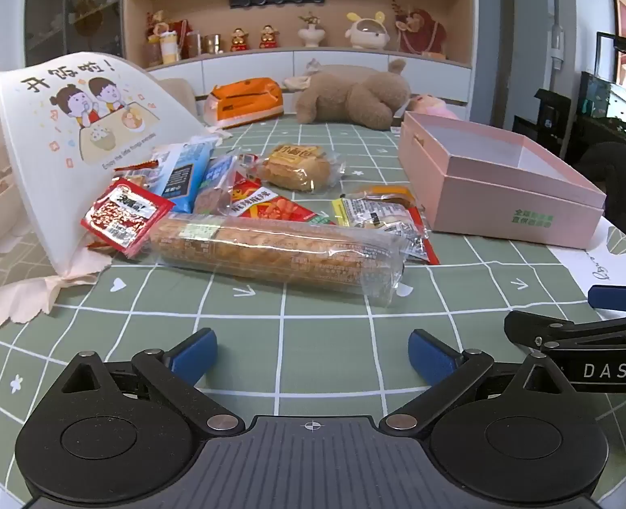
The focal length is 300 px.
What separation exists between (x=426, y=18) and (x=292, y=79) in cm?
124.7

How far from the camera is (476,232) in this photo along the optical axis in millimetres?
236

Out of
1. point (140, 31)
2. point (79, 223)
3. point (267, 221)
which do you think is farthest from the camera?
point (140, 31)

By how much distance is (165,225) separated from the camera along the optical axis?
194mm

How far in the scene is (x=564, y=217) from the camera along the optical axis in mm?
213

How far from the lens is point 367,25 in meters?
1.11

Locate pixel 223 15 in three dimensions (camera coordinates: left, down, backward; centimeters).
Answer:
(46.1, -124.2, -115.8)

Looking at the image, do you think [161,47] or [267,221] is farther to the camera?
[161,47]

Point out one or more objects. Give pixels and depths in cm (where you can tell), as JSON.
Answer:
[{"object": "white printed bag", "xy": [68, 135], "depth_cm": 21.6}, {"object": "red carrot-print packet", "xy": [269, 207], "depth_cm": 25.3}, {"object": "red foil sachet", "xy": [122, 218], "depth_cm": 21.3}, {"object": "flat label-covered packet", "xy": [387, 224]}, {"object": "long cracker roll", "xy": [269, 248], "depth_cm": 17.7}, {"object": "green checked cloth", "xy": [326, 341], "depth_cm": 15.5}]

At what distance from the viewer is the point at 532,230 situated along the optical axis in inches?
8.91

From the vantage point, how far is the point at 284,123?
0.56 metres

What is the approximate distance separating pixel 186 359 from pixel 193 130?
1.399 feet

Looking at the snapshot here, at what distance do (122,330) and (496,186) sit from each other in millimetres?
290

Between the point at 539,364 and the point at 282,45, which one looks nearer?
the point at 539,364

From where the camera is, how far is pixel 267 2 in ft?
3.71

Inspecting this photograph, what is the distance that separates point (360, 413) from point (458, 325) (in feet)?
0.27

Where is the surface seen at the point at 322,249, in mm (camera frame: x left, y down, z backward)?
(-5, -3, -172)

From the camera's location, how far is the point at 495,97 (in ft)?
7.52
